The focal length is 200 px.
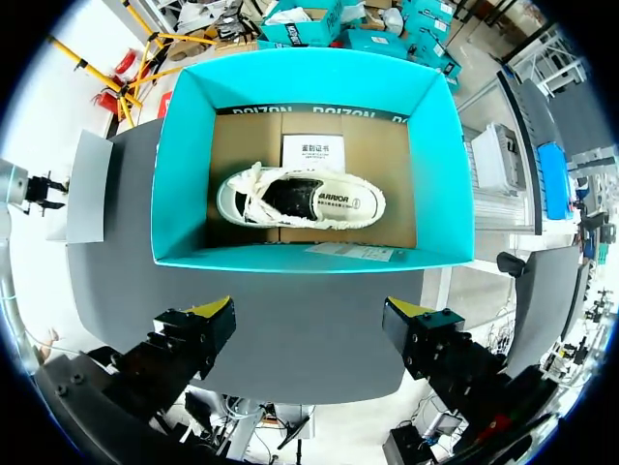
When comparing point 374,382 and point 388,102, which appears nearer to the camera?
point 388,102

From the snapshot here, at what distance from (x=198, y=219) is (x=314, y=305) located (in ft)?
0.83

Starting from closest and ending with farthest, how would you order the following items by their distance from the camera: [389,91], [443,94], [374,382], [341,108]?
[443,94] → [389,91] → [341,108] → [374,382]

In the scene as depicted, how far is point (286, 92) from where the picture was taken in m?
0.29

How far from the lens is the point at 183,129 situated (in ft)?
0.77

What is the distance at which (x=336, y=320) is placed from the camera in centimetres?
35.2

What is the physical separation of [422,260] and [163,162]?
1.153 ft

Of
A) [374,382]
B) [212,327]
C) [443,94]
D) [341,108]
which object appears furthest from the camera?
[374,382]

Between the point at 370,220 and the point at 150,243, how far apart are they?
1.475 ft

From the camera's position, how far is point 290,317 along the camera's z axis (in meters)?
0.35

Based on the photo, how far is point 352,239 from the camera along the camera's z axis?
348 mm

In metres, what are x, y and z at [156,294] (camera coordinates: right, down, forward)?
(-0.352, 0.146, 0.347)

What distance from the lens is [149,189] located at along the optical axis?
13.56 inches

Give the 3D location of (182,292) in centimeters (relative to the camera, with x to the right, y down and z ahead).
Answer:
(-26.7, 12.8, 34.8)

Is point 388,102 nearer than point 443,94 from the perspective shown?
No

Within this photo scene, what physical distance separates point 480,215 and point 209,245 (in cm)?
156.0

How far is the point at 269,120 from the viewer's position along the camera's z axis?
0.34m

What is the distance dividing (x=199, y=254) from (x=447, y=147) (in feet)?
1.30

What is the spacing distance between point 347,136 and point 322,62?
0.497 feet

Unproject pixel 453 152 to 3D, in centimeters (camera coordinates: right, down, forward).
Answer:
(20.4, -11.2, 22.5)

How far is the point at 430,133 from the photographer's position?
270 millimetres

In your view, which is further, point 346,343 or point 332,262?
point 346,343

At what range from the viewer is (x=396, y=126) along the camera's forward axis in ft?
1.13
